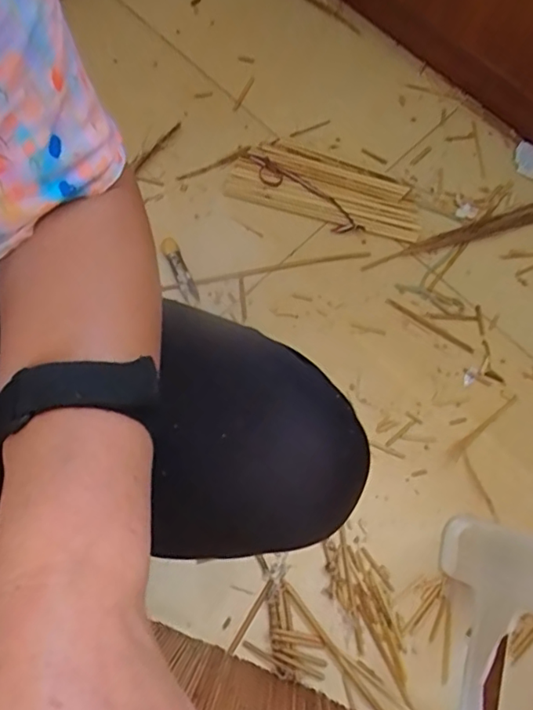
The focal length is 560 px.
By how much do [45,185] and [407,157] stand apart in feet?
1.997

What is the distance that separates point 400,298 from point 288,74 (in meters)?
0.357

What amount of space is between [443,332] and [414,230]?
141 millimetres

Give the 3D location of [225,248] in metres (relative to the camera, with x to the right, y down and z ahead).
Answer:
(-0.055, -0.143, 0.754)

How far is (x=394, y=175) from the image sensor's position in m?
0.757

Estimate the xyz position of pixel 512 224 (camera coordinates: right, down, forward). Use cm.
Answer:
(34.2, -18.2, 78.6)

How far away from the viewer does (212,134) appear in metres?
0.800

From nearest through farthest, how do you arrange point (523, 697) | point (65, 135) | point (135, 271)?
point (65, 135), point (135, 271), point (523, 697)

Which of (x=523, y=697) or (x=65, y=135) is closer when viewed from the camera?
(x=65, y=135)

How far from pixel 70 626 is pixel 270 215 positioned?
2.083ft

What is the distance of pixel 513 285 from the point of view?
749mm

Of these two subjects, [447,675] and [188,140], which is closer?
[447,675]

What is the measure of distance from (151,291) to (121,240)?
0.030 metres

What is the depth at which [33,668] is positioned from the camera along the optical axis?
0.572 ft

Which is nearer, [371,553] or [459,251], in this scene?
[371,553]

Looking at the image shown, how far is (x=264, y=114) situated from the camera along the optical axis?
0.803 meters

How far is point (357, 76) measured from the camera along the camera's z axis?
0.772 metres

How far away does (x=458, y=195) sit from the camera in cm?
75.8

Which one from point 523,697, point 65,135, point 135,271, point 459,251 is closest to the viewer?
point 65,135

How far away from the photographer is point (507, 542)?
0.566 metres

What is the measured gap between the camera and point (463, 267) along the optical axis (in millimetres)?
753

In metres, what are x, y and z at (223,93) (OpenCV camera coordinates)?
(-0.062, -0.377, 0.813)

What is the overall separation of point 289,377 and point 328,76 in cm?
60.1
